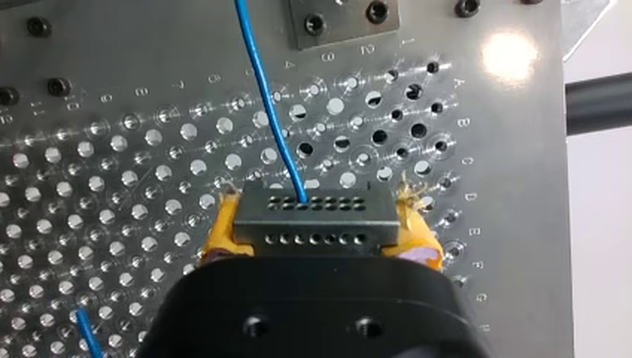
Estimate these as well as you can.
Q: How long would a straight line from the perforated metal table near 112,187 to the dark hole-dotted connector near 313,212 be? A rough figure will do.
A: 18cm
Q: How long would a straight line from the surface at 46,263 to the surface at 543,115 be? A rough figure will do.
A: 29cm
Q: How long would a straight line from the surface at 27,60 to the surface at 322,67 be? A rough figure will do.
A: 16cm
